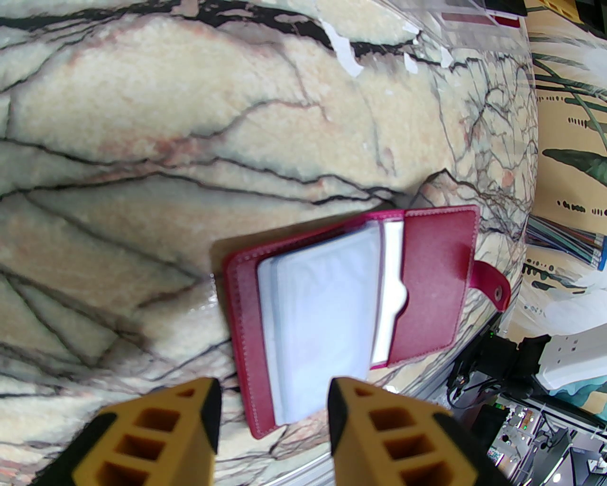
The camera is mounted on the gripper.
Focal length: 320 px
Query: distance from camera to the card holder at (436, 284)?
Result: Close to 6.8 inches.
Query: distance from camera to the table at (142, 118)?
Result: Close to 3.4 inches.
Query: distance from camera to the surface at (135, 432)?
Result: Close to 2.2 inches.
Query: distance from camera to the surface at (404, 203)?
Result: Close to 6.6 inches.
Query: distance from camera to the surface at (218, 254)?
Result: Close to 4.4 inches.
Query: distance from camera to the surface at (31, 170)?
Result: Close to 2.7 inches.
